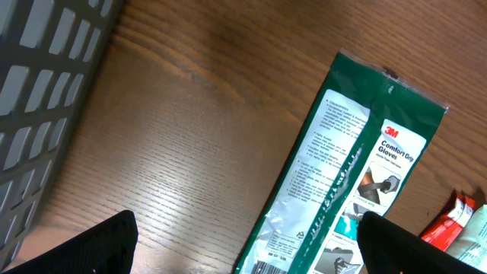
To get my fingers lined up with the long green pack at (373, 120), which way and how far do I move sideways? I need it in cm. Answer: 13 centimeters to the right.
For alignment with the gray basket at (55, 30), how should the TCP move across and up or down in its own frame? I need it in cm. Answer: 10 centimeters to the left, 7 centimeters up.
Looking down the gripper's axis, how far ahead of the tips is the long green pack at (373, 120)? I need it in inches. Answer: Approximately 6 inches.
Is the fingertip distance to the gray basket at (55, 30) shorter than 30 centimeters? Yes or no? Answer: Yes.
